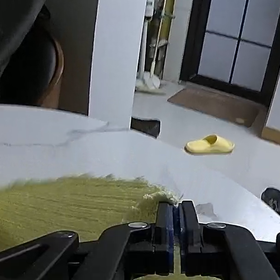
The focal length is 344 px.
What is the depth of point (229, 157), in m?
1.774
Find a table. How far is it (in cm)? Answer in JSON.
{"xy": [20, 139], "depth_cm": 32.9}
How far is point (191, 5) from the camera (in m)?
2.334
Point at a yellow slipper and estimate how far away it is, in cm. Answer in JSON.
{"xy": [210, 144], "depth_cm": 179.6}
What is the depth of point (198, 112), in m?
2.245
